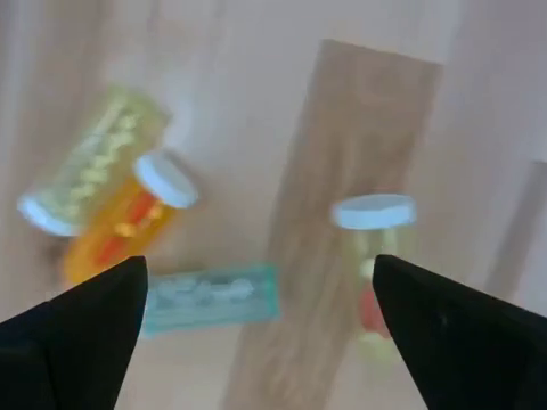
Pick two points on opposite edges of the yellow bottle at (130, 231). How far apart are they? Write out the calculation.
Physical size ≈ 2.4 cm
Opposite edges: (105, 205), (145, 246)
Size in the image = sqrt((145 - 105)^2 + (246 - 205)^2) = 57 px
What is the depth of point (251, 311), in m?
0.153
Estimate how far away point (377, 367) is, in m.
0.162
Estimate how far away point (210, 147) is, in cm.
15.7
